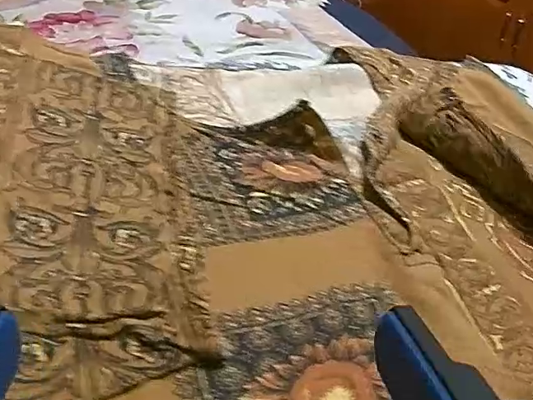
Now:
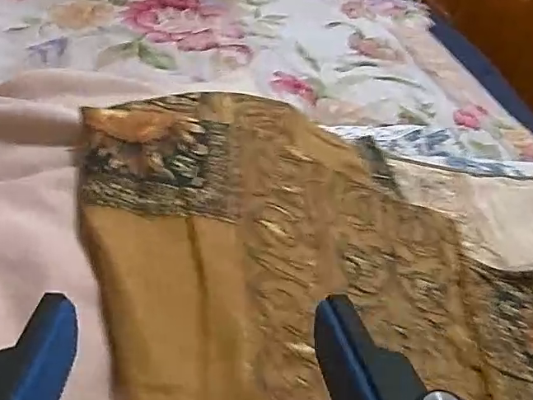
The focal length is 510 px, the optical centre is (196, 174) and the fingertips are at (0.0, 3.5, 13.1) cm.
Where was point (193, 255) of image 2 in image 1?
out of view
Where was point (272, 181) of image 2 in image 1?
out of view
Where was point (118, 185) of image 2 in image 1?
out of view
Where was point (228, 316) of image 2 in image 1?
out of view
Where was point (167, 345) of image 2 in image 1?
out of view
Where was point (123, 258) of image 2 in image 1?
out of view
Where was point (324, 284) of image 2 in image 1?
[10, 125]
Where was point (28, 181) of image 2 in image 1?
out of view
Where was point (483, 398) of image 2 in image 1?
[168, 213]
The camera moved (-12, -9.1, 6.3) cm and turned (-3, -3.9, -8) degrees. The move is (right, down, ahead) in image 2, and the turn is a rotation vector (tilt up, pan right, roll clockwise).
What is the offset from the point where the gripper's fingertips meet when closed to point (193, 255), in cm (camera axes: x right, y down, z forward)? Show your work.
Same point in image 1: out of view, so can't triangulate
Estimated depth ≈ 16.8 cm
Right of the camera = (x - centre x) * depth / focal length = (193 - 196) * 16.8 / 510 = -0.1 cm
Down from the camera = (y - centre y) * depth / focal length = (255 - 174) * 16.8 / 510 = 2.7 cm
Offset = (right, down, depth) - fingertips = (-0.1, 2.7, 16.8) - (0.0, 3.5, 13.1) = (-0.1, -0.8, 3.7) cm
Between the fingers? no
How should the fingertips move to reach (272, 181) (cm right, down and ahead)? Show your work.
Same point in image 1: out of view, so can't triangulate
Estimated depth ≈ 20.2 cm
Right of the camera = (x - centre x) * depth / focal length = (272 - 196) * 20.2 / 510 = 3.0 cm
Down from the camera = (y - centre y) * depth / focal length = (181 - 174) * 20.2 / 510 = 0.3 cm
Offset = (right, down, depth) - fingertips = (3.0, 0.3, 20.2) - (0.0, 3.5, 13.1) = (3.0, -3.2, 7.1) cm
Between the fingers? no
